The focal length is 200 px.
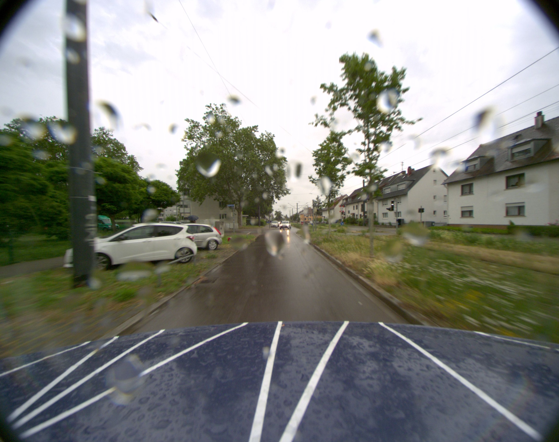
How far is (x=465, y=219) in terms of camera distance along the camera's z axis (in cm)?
2452

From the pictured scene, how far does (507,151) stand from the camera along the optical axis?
2176 centimetres

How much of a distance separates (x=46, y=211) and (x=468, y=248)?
22580 millimetres

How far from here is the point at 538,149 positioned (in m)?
18.2

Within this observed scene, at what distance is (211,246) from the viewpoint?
404 inches

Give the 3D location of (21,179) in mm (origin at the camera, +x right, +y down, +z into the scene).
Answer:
(-8897, -1501, 6727)

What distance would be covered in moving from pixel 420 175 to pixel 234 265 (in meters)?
40.8

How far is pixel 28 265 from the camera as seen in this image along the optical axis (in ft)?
23.0

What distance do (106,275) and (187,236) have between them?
254 cm

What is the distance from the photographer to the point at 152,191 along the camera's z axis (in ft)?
49.1

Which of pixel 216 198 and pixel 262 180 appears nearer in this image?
pixel 262 180

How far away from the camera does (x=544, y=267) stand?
20.7 ft

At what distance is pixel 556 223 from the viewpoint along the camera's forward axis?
53.8 feet

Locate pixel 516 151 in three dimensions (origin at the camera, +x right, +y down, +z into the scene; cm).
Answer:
(2364, -717, 1964)

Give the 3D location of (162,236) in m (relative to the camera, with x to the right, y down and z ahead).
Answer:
(-4.15, 0.47, 6.90)

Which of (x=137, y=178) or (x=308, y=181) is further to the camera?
(x=137, y=178)

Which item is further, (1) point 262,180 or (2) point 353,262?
(1) point 262,180

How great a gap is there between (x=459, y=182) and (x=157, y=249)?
110 ft

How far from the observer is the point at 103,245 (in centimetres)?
597

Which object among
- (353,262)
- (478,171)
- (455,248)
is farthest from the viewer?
(478,171)

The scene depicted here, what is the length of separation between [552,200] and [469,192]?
7.91 metres

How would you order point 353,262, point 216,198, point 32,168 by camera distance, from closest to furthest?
1. point 353,262
2. point 32,168
3. point 216,198

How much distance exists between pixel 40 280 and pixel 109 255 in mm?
1557
